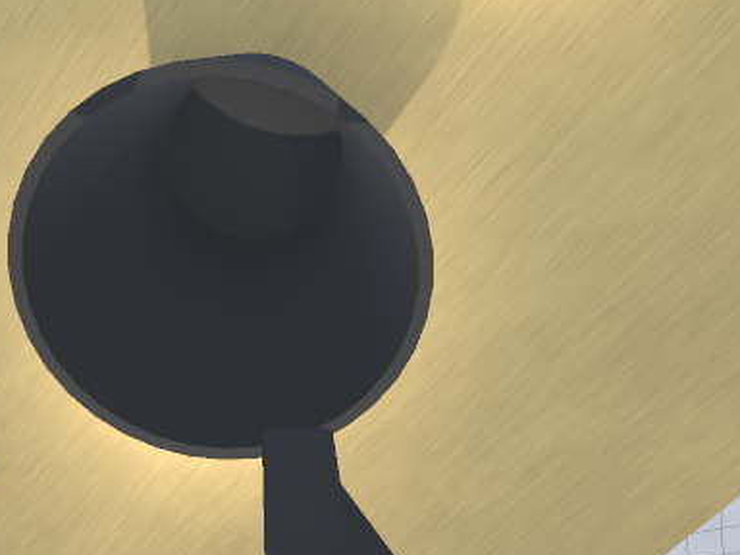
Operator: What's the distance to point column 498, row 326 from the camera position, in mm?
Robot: 310 millimetres
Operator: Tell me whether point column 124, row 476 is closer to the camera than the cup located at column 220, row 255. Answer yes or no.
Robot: No
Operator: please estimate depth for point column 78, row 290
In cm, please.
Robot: 20.4 centimetres
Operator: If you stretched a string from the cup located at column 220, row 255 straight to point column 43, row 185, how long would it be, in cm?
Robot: 10.1 centimetres
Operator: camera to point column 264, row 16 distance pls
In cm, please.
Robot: 26.9 centimetres
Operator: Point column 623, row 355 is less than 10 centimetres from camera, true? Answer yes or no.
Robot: No
